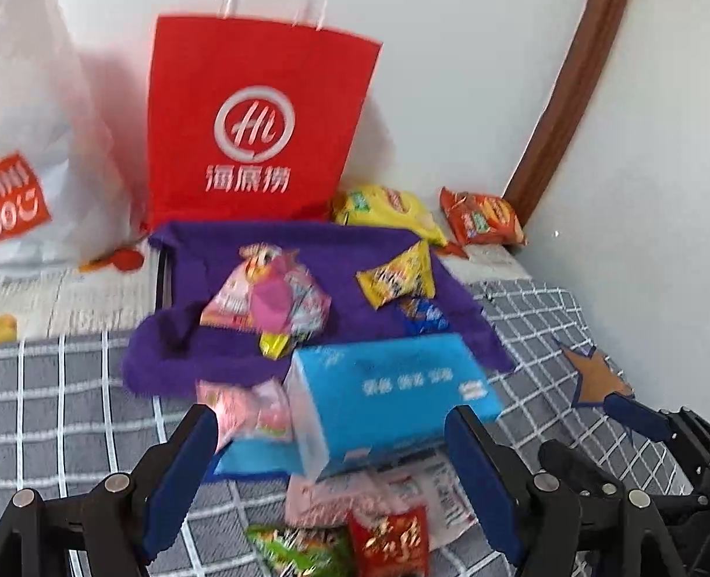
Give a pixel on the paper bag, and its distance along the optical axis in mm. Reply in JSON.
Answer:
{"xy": [256, 121], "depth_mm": 338}

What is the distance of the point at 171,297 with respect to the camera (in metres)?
0.320

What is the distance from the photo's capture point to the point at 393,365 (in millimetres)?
262

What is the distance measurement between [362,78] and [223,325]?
0.291m

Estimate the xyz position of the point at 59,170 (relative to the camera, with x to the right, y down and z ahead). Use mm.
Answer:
(-269, -117, 233)

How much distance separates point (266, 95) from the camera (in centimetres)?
32.1

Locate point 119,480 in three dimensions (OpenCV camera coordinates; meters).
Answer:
(-0.055, 0.044, 0.062)

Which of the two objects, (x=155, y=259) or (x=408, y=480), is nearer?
(x=408, y=480)

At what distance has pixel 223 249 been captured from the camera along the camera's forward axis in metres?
0.394

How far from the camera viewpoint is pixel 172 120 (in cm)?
29.7

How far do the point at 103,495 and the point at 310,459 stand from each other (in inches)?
7.31

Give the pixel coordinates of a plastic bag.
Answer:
[12,144]

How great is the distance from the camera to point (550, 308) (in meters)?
0.528

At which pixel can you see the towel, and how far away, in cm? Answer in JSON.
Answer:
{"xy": [338, 255], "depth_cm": 45.4}

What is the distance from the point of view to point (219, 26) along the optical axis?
250 millimetres

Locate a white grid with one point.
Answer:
[18,406]

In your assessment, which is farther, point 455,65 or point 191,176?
point 455,65

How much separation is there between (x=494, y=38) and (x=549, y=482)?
631 millimetres

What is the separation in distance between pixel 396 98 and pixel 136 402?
0.515 metres

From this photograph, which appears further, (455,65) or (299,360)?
(455,65)

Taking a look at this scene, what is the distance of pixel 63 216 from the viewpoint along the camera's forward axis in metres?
0.264
